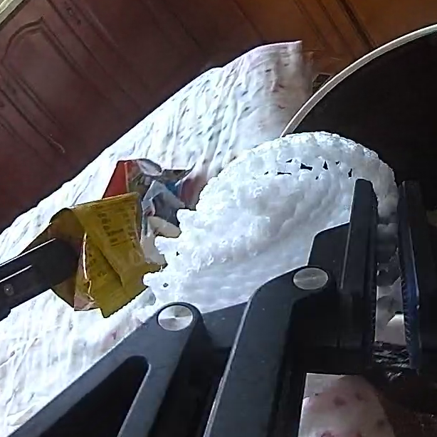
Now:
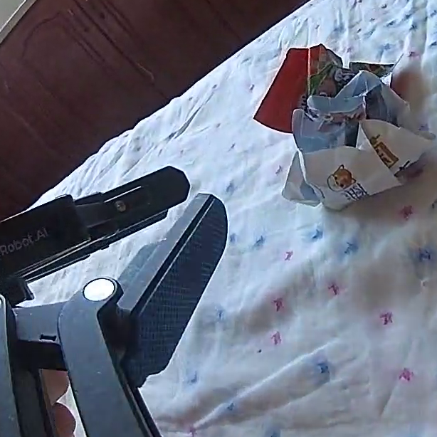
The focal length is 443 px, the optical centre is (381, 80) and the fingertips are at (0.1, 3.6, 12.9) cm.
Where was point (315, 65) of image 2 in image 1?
[129, 174]
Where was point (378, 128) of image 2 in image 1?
[157, 224]
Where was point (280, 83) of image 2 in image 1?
[113, 186]
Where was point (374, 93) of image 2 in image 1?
[158, 198]
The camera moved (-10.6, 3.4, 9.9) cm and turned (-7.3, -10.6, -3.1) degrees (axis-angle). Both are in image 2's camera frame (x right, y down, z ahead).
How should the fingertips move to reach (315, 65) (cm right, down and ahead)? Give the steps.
In image 1: (129, 174)
Lens distortion: too large to triangulate
Depth ≈ 24.0 cm
Right of the camera = (x - centre x) · depth / focal length = (315 - 381) · 24.0 / 443 = -3.6 cm
Down from the camera = (y - centre y) · depth / focal length = (65 - 80) · 24.0 / 443 = -0.8 cm
Offset = (right, down, depth) - fingertips = (-3.6, -0.8, 24.0) - (0.1, 3.6, 12.9) = (-3.7, -4.4, 11.1) cm
Would closing now pinch that exact spot? no
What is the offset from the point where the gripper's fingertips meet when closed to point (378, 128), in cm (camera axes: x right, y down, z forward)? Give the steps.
In image 1: (157, 224)
Lens distortion: too large to triangulate
Depth ≈ 20.0 cm
Right of the camera = (x - centre x) · depth / focal length = (378 - 381) · 20.0 / 443 = -0.1 cm
Down from the camera = (y - centre y) · depth / focal length = (128 - 80) · 20.0 / 443 = 2.2 cm
Offset = (right, down, depth) - fingertips = (-0.1, 2.2, 20.0) - (0.1, 3.6, 12.9) = (-0.2, -1.4, 7.1) cm
Would closing now pinch that exact spot? no
